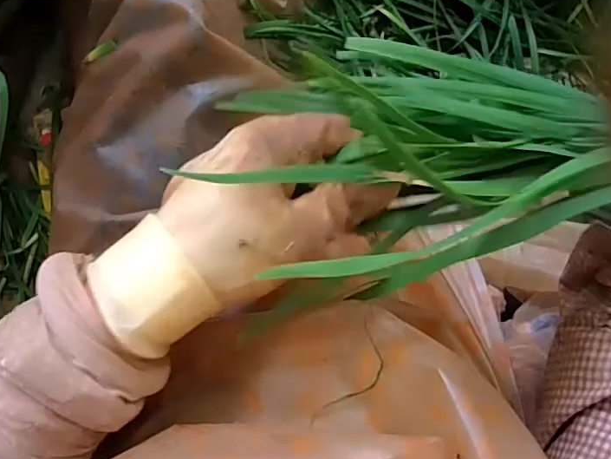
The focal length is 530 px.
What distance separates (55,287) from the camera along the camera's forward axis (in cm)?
20.1

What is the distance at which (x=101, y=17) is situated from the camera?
1.074 feet

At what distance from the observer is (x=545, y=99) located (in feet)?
0.770

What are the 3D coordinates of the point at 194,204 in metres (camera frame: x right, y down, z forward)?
(-0.043, -0.010, 0.204)

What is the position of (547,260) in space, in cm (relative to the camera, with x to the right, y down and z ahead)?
(22.0, 2.2, 44.9)

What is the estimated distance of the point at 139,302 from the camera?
191 millimetres

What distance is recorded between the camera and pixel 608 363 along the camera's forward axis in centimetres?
28.6

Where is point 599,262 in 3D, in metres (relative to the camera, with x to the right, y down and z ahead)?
(0.196, 0.015, 0.316)

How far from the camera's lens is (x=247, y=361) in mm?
247

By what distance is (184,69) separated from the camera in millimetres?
315

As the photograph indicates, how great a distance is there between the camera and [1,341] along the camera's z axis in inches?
7.50

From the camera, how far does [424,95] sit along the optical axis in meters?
0.214
